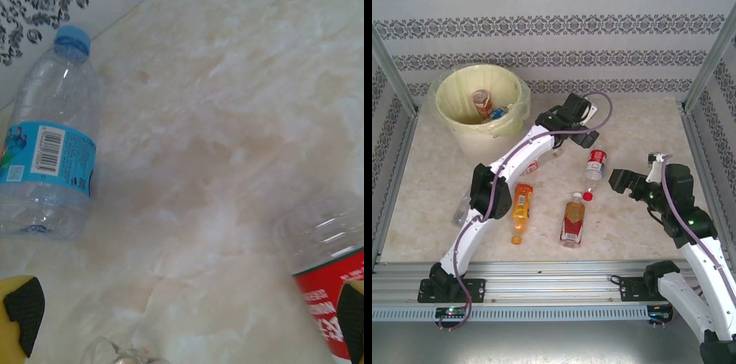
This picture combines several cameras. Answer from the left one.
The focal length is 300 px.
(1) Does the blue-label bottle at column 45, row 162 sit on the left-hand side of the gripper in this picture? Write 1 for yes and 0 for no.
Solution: 1
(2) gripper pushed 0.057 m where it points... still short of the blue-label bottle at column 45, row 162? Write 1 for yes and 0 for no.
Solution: 1
